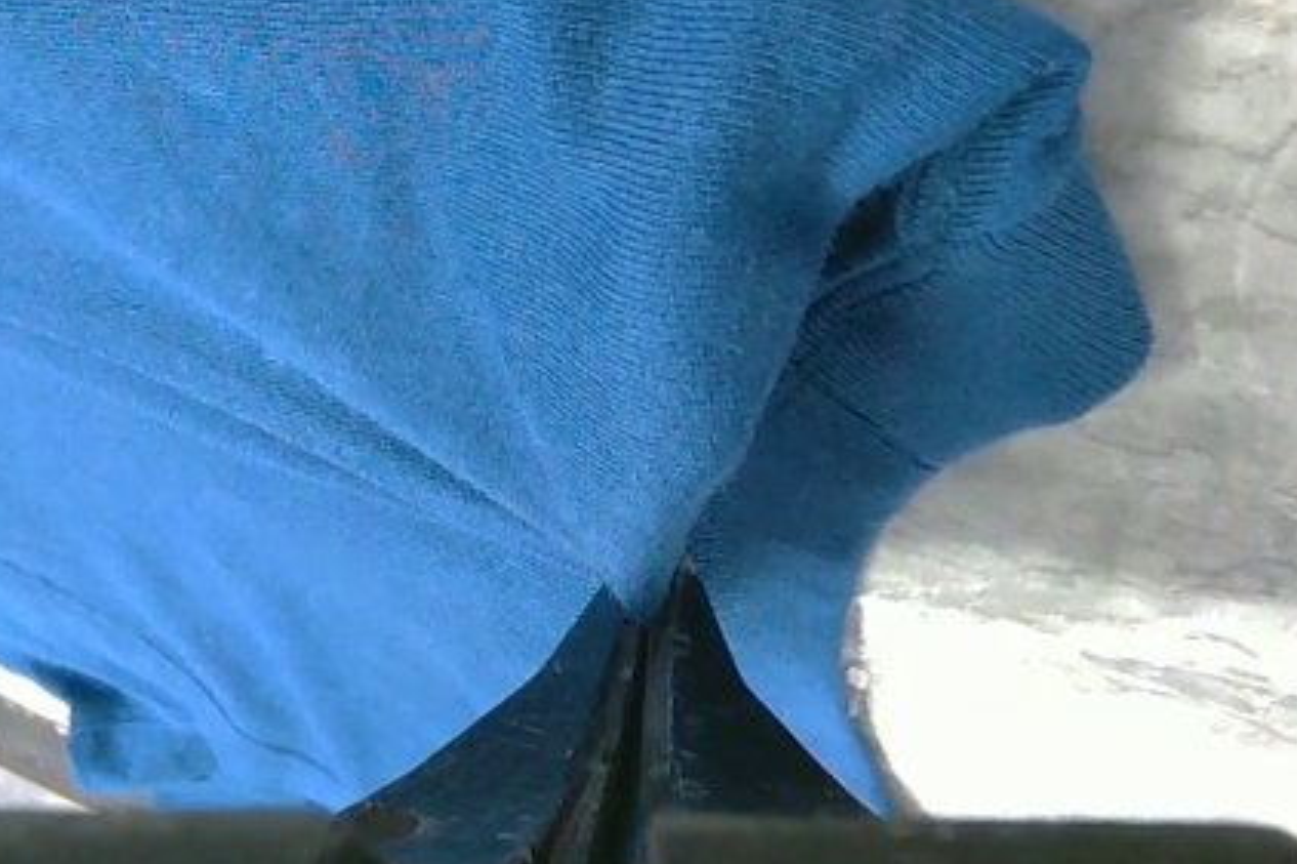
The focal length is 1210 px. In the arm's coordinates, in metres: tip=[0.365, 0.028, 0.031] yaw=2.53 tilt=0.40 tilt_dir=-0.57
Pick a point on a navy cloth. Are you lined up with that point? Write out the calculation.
Navy cloth: at (253, 284)
Going straight down, the gripper lands at: (684, 544)
Error right in the image ≈ -0.045 m
Error up in the image ≈ 0.038 m
Image right, in the arm's axes = (cos(yaw), sin(yaw)) = (cos(2.53), sin(2.53)) = (-0.819, 0.574)
Image up, in the arm's axes = (-sin(yaw), cos(yaw)) = (-0.574, -0.819)
Move = error right * image right + error up * image up = -0.045 * (-0.819, 0.574) + 0.038 * (-0.574, -0.819) = (0.015, -0.057) m
New position = tip + move = (0.365, 0.028) + (0.015, -0.057) = (0.380, -0.029) m
Distance to move = sqrt(0.015^2 + (-0.057)^2) = 0.059 m
Lined up (within 0.02 m)? 0.059 >= 0.02, so no
